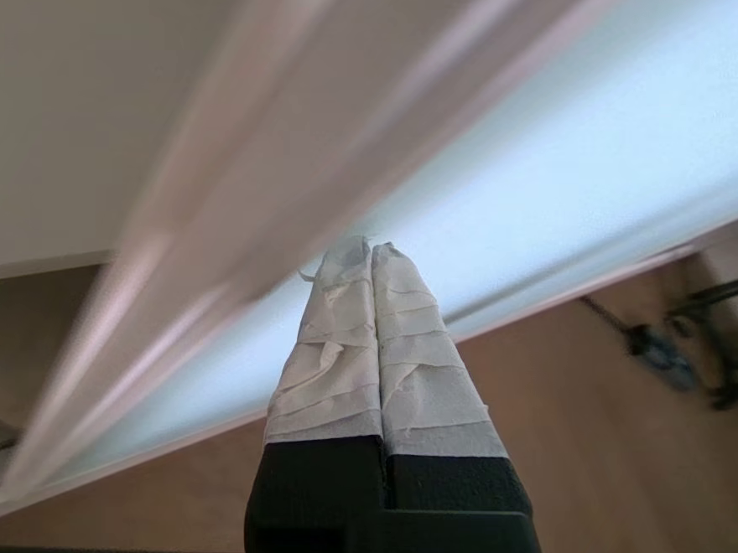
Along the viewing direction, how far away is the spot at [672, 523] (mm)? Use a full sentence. Looking through the camera, the spot at [672, 523] is about 1490 millimeters away.
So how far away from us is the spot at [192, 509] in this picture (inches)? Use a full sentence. Along the camera's viewing axis, the spot at [192, 509] is 31.8 inches out.
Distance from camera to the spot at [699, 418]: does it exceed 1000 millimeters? Yep.
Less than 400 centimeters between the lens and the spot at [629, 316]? Yep.
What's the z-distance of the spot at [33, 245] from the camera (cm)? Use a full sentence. The estimated depth of the spot at [33, 245] from the camera is 27.2 centimeters.
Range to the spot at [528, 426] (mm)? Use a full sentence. The camera sees the spot at [528, 426] at a depth of 1337 millimeters.
